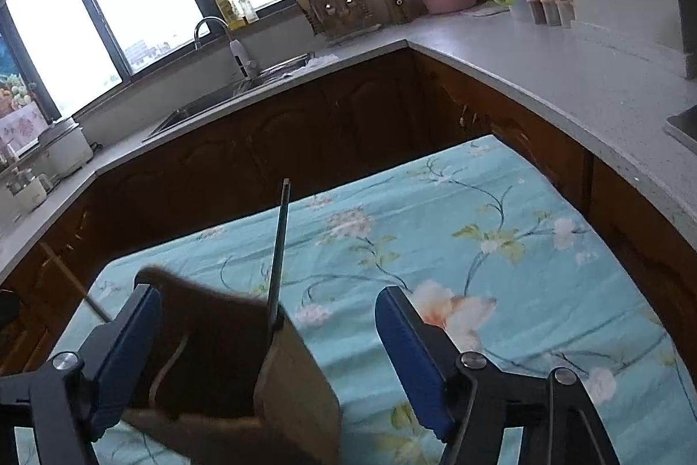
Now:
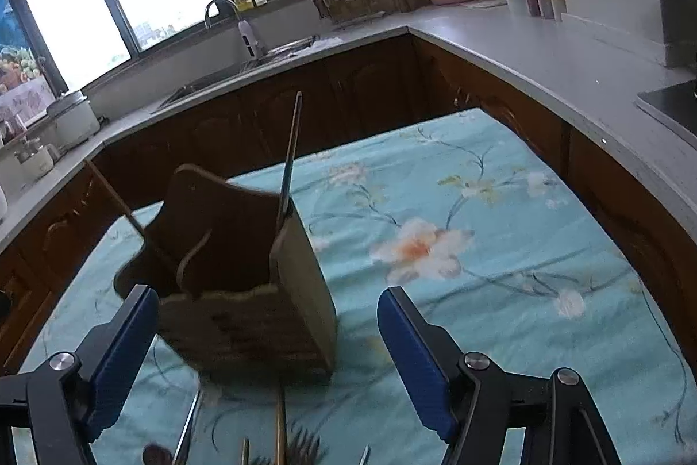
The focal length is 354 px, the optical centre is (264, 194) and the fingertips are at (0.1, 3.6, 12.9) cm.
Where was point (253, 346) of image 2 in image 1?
[244, 451]
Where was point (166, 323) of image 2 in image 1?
[147, 428]
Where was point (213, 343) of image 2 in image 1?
[200, 447]
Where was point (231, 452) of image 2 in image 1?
out of view
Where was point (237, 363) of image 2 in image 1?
[229, 459]
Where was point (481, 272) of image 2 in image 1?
[505, 352]
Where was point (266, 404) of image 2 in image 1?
out of view
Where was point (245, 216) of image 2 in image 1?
[227, 323]
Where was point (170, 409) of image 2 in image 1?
out of view
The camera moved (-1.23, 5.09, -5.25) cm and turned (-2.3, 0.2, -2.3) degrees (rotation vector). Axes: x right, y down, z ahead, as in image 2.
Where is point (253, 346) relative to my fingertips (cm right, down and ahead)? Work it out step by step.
In image 1: (244, 451)
Lens distortion: too large to triangulate
Depth ≈ 24.7 cm
Right of the camera ≈ -0.8 cm
Down from the camera ≈ 11.3 cm
From the fingertips = (right, down, depth) − fingertips = (-0.8, 11.3, 24.7) − (0.1, 3.6, 12.9) = (-0.9, 7.7, 11.8) cm
Would closing now pinch that exact spot? no
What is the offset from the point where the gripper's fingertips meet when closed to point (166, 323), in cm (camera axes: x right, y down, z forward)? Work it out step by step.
In image 1: (147, 428)
Lens distortion: too large to triangulate
Depth ≈ 25.4 cm
Right of the camera ≈ -7.5 cm
Down from the camera ≈ 10.0 cm
From the fingertips = (right, down, depth) − fingertips = (-7.5, 10.0, 25.4) − (0.1, 3.6, 12.9) = (-7.6, 6.4, 12.5) cm
Would closing now pinch that exact spot? no
